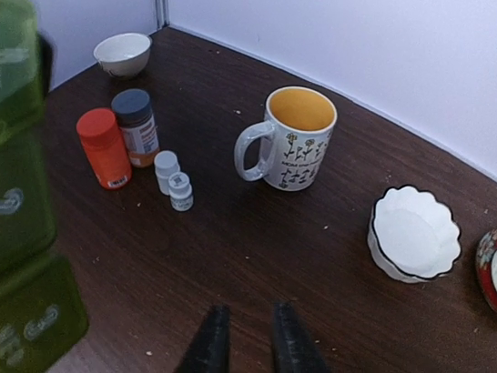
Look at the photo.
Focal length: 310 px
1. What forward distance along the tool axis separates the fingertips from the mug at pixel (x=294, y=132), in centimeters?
25.9 centimeters
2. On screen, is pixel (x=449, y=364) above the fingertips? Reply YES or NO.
NO
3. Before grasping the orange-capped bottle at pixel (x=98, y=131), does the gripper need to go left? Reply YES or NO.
YES
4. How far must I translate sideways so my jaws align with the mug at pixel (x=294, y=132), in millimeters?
51 millimeters to the right
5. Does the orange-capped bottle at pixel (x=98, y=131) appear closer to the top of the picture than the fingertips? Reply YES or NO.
YES
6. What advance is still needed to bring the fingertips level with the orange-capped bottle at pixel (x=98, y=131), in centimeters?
25.5 centimeters
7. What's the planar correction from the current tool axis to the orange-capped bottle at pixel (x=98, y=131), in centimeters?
17.6 centimeters to the left, 2.5 centimeters down
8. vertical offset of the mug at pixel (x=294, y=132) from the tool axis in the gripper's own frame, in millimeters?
29 millimeters down
